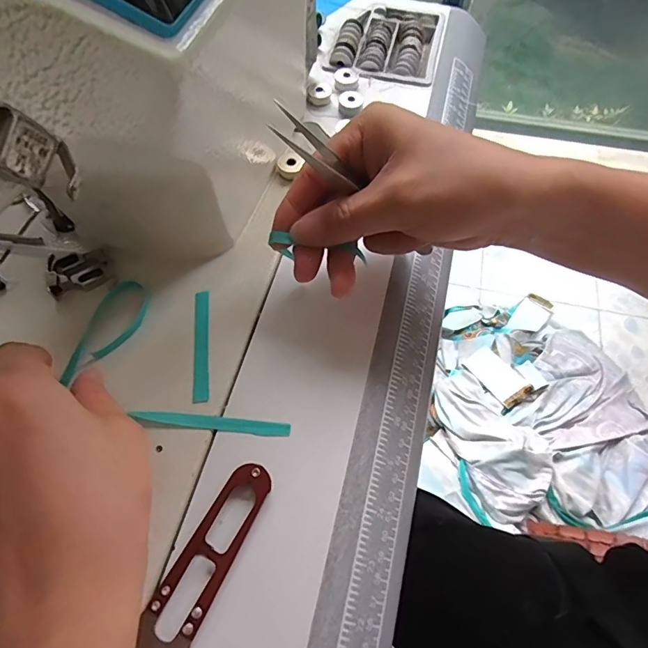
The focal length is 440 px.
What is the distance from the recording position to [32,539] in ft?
0.488

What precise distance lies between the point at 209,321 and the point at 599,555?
1.741ft

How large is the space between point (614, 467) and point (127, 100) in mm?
1056

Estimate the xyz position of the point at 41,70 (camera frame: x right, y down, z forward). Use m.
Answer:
(-0.077, -0.069, 0.121)

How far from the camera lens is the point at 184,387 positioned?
25.5cm

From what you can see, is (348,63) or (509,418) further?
(509,418)

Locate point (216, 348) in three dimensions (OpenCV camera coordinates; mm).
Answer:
(-66, 15, 269)

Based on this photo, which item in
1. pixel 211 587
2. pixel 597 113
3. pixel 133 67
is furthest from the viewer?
pixel 597 113

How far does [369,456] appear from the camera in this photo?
0.240 m

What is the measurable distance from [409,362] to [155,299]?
0.167 meters

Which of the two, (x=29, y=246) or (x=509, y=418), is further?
(x=509, y=418)

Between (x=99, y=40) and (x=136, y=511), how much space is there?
16.3 centimetres

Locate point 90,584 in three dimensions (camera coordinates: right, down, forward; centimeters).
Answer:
(-7.8, 8.7, 14.7)

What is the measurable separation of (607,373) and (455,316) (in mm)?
362

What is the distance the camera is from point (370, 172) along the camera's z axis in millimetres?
233

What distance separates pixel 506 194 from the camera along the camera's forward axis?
0.208 meters

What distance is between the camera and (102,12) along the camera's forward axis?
130 millimetres

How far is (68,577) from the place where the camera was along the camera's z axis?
14.6cm

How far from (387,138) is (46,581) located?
0.746 feet

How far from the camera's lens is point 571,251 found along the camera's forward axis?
0.255 m

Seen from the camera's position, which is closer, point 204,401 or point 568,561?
point 204,401

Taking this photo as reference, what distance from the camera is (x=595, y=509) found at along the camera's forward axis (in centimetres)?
87.0

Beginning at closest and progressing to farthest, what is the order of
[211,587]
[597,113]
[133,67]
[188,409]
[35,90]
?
[35,90], [133,67], [211,587], [188,409], [597,113]
